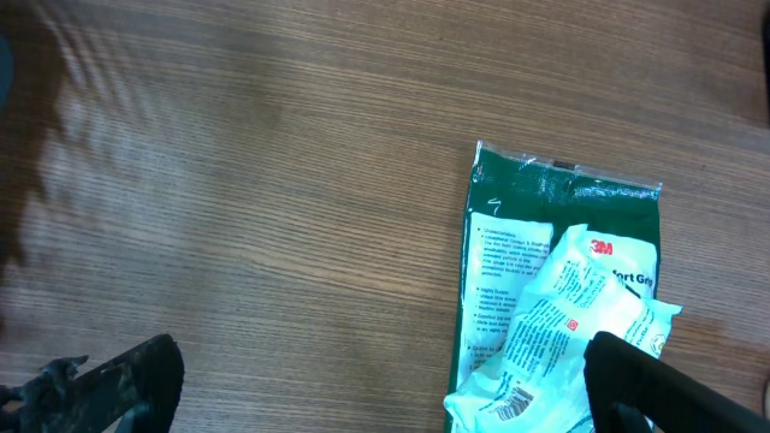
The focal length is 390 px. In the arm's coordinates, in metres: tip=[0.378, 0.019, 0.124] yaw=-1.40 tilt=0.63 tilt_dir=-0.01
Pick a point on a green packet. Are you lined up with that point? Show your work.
Green packet: at (535, 194)
Going straight down, the gripper lands at: (353, 313)
Offset right in the picture ≈ 0.114 m
Offset up in the picture ≈ 0.074 m
Picture right, in the arm's axes = (cos(yaw), sin(yaw)) = (cos(-1.40), sin(-1.40)) = (0.170, -0.985)
Picture up, in the arm's axes = (-sin(yaw), cos(yaw)) = (0.985, 0.170)
Move = offset right * picture right + offset up * picture up = 0.114 * (0.170, -0.985) + 0.074 * (0.985, 0.170) = (0.092, -0.100) m
New position = tip + move = (0.378, 0.019) + (0.092, -0.100) = (0.470, -0.081) m
Distance to move = sqrt(0.092^2 + (-0.100)^2) = 0.136 m
Lined up (within 0.02 m)? 0.136 >= 0.02, so no
